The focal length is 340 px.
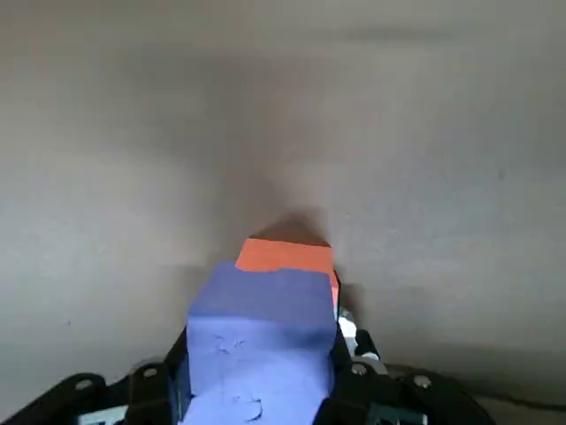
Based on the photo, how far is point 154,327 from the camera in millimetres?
269

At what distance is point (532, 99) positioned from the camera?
19.8cm

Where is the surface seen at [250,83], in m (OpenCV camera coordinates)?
(-0.020, -0.080, 0.209)

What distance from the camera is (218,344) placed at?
0.123 metres

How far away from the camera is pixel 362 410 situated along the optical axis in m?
0.082

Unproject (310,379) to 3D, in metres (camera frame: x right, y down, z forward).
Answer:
(0.010, 0.060, 0.123)

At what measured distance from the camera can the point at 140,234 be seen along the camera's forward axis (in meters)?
0.246

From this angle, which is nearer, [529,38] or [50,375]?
[529,38]

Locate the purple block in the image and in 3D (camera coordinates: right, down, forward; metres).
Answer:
[261, 340], at (-0.008, 0.045, 0.123)

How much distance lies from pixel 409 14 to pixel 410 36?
1.1 cm

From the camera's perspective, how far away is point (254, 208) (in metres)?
0.233

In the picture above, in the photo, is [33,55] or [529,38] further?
[33,55]

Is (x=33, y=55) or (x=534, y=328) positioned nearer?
(x=33, y=55)

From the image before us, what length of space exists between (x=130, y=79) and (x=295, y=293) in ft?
0.561

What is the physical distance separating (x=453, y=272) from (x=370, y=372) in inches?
6.16

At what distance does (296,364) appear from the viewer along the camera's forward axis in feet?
0.403

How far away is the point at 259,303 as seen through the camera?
0.134 m

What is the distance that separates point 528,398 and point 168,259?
293 millimetres
